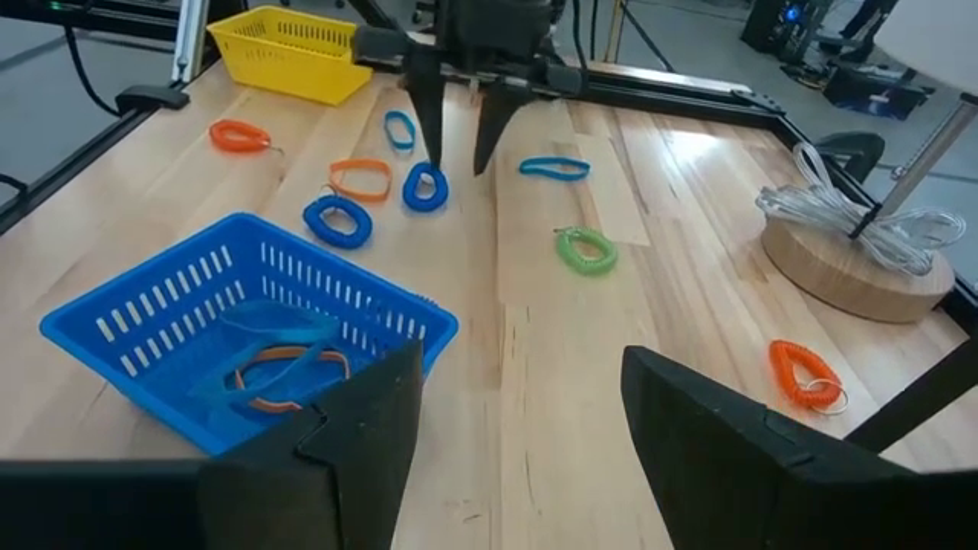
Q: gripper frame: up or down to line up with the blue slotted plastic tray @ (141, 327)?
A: down
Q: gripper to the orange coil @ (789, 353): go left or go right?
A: right
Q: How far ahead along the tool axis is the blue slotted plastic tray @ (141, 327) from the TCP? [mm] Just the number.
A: 131
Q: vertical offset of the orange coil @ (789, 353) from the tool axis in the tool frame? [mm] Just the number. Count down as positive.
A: +116
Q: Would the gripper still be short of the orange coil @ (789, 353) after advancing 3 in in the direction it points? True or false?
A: true
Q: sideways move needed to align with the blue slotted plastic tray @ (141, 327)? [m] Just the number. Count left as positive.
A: +0.188
